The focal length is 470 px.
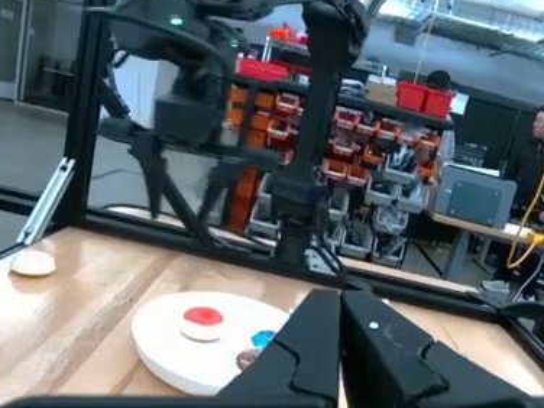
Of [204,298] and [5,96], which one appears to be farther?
[5,96]

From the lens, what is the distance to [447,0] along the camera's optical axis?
451.0cm

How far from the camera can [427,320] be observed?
687 mm

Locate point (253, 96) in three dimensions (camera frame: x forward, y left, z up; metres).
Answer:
(2.696, 0.100, 0.612)

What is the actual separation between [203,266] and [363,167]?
1653 mm

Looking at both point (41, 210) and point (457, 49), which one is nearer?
point (41, 210)

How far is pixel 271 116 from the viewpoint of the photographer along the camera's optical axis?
2685 millimetres

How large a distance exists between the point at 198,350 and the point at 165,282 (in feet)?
0.615

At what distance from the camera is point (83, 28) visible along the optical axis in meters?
0.697

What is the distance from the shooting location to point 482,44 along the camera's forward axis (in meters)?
4.622

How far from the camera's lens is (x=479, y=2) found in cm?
434.1

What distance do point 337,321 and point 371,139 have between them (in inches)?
87.13

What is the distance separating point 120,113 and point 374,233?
5.403 feet

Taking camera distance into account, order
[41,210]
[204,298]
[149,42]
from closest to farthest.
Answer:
[149,42] → [204,298] → [41,210]

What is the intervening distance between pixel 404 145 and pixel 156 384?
194.9 cm

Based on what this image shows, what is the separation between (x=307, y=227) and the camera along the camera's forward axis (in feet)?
2.453

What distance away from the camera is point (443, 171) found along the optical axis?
2155 millimetres

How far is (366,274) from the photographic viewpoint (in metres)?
0.790

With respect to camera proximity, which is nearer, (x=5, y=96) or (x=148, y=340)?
(x=148, y=340)

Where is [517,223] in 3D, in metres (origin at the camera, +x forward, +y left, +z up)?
(2.420, -1.306, -0.104)

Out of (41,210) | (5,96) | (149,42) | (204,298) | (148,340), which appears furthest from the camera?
(5,96)

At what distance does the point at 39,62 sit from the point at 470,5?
4.305m

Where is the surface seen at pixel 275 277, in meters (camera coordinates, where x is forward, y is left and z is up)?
(0.740, -0.007, -0.116)
